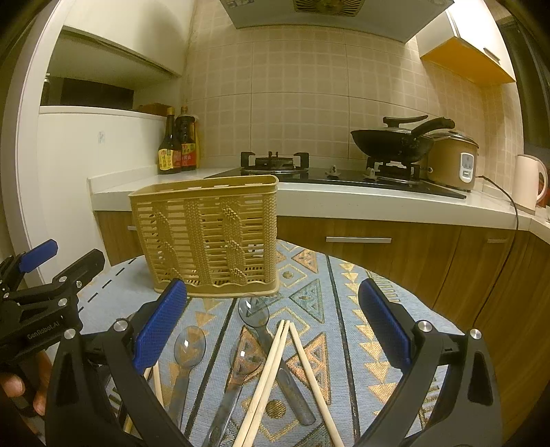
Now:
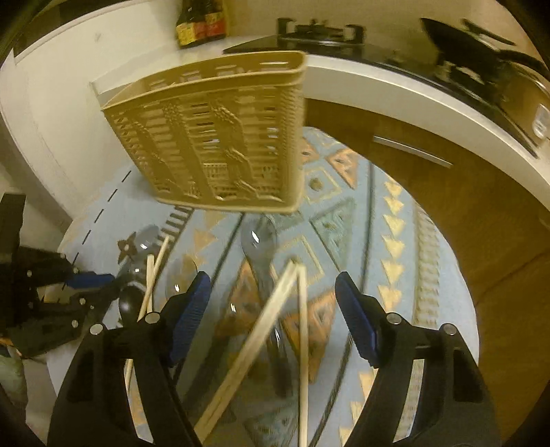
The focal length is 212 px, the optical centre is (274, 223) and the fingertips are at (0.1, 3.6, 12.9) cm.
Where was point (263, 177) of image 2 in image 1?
[251, 264]
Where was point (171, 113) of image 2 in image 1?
[191, 209]
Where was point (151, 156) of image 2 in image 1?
[163, 245]
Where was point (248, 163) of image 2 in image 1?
[242, 252]
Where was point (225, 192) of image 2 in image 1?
[220, 279]
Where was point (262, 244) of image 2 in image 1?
[256, 315]
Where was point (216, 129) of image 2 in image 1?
[222, 224]
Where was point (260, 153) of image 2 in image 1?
[250, 245]
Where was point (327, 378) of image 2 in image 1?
[342, 397]
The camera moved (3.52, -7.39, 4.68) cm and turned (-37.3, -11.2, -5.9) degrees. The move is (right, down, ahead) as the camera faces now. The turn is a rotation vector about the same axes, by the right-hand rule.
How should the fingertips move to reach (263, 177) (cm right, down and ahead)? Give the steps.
Same point in image 1: (251, 264)
Lens distortion: small
Corrected for the turn = (251, 264) rotated by (37.3, 11.2, 5.9) degrees = (297, 117)
Shift in y = 117 − 177 = -60 px
Pixels from centre = 117 − 223 = -106 px
Depth = (focal length × move down − pixels from centre × move ahead) / shift = (212 × (-7.39) − (-106) × 4.68) / (-60) = (-1566.68 − (-496.08)) / (-60) = -1070.6 / (-60) = 17.8 cm
Right of the camera ≈ -1.0 cm
Down from the camera ≈ -4.0 cm
From the fingertips = (right, down, depth) − fingertips = (-1.0, -4.0, 17.8) − (0.1, 3.6, 12.9) = (-1.1, -7.6, 4.9) cm
Would closing now pinch that exact spot? no
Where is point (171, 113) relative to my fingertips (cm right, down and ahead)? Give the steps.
Same point in image 1: (191, 209)
Lens distortion: too large to triangulate
Estimated depth ≈ 12.6 cm
Right of the camera ≈ -7.5 cm
Down from the camera ≈ -8.1 cm
From the fingertips = (right, down, depth) − fingertips = (-7.5, -8.1, 12.6) − (0.1, 3.6, 12.9) = (-7.6, -11.7, -0.3) cm
Would closing now pinch that exact spot? no
